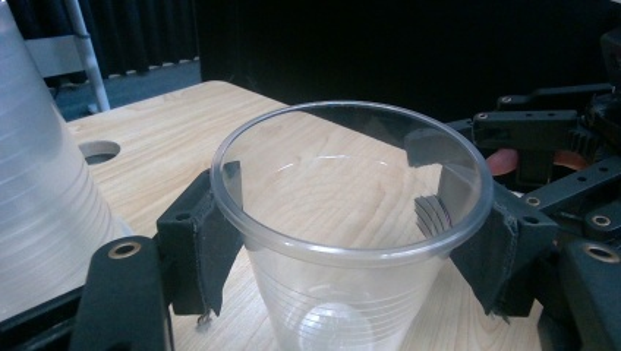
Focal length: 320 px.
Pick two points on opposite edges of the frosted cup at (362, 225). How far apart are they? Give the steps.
Actual size ~ 5.2 cm
Edges: (236, 225), (479, 225)
Size in pixels = 479 - 236 = 243 px
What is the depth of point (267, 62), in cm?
127.2
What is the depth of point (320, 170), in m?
0.132
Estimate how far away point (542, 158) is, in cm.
18.7
